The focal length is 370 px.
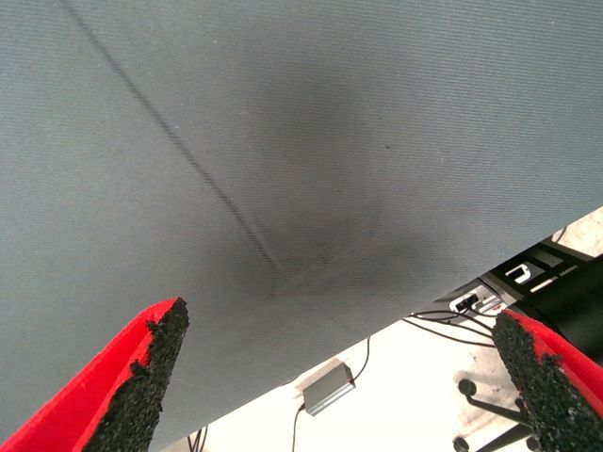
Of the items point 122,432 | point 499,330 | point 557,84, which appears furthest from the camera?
point 557,84

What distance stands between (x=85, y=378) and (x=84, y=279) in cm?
11.2

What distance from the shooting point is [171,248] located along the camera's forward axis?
161 mm

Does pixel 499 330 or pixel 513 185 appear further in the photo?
pixel 513 185

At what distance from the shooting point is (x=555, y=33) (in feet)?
0.474

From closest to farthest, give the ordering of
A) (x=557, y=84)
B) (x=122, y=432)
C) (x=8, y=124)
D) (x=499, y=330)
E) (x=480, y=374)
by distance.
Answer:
(x=122, y=432)
(x=499, y=330)
(x=8, y=124)
(x=557, y=84)
(x=480, y=374)

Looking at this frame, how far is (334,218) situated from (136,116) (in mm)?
90

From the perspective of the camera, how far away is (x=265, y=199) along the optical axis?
157 mm

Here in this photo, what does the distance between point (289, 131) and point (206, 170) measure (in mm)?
37

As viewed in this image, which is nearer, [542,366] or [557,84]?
[542,366]

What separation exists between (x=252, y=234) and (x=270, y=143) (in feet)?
0.134

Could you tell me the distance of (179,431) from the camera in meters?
0.208

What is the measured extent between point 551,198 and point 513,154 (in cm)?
3.4

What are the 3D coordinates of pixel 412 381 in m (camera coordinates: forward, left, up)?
(1.448, -0.414, -0.605)

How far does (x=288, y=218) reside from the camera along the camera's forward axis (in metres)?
0.163

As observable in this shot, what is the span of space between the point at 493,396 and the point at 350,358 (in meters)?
0.707

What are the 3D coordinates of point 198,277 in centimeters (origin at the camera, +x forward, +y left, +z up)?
(16.9, 5.0, -2.2)

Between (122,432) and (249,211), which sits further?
(249,211)

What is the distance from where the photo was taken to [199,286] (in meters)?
0.171

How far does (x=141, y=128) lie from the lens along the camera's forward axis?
0.138m

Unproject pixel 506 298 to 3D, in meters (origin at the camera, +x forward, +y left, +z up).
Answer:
(0.596, -0.325, -0.112)

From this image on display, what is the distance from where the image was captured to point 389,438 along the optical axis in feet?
5.161

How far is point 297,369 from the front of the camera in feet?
0.656
